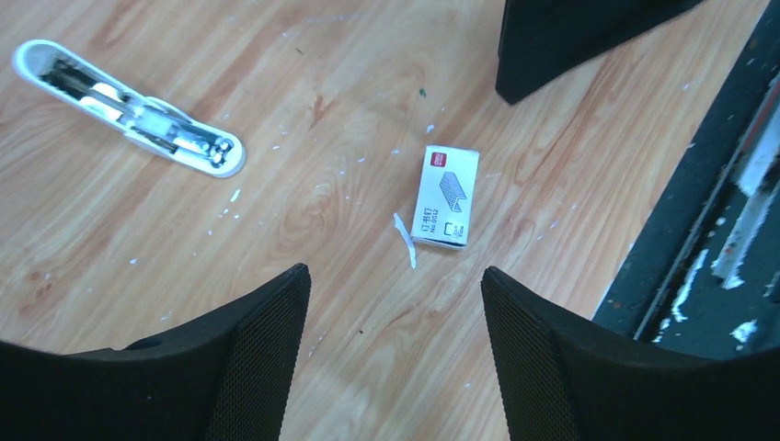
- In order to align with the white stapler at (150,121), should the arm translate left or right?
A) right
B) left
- B
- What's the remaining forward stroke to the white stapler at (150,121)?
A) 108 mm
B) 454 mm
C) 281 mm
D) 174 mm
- A
